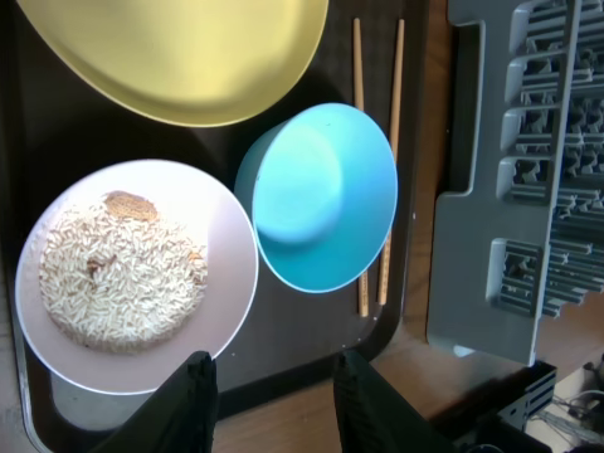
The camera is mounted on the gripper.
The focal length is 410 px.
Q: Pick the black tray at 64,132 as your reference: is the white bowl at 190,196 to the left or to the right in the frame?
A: right
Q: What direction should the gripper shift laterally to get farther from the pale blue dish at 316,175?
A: left
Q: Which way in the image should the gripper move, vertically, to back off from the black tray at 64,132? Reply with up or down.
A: down
